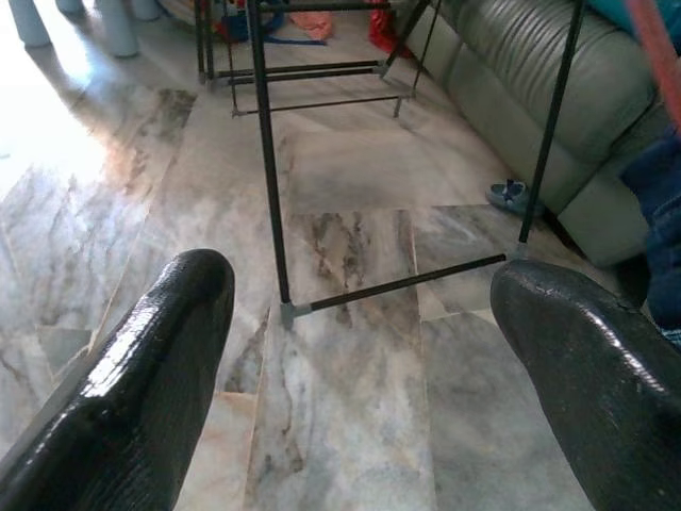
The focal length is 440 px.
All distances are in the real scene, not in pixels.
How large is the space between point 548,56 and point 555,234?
1.371 ft

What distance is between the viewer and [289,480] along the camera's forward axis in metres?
0.67

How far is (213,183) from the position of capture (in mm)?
1010

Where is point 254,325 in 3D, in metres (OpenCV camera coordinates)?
(-0.170, 0.129, 0.813)

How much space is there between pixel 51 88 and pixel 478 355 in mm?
1256

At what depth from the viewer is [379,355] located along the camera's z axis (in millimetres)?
811

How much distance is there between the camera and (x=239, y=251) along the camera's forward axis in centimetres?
90.7

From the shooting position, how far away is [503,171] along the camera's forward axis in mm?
1186

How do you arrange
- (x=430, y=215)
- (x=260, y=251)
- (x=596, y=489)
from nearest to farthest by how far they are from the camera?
(x=596, y=489) < (x=260, y=251) < (x=430, y=215)

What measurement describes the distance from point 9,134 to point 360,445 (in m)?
1.06

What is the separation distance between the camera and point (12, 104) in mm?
1079

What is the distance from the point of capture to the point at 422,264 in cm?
95.6

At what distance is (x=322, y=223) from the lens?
987 mm

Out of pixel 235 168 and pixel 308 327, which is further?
pixel 235 168

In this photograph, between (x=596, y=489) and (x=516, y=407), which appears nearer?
(x=596, y=489)

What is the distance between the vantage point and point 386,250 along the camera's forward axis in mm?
966

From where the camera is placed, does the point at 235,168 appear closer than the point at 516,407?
No

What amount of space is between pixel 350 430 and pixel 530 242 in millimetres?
637

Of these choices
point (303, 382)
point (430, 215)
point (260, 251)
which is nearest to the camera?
point (303, 382)

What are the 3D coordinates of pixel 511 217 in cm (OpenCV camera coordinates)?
(42.0, -9.9, 108.5)

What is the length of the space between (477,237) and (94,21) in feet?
4.43

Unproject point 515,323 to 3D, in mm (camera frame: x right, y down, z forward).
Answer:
(37, 14, 94)

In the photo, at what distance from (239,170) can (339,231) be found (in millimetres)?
297
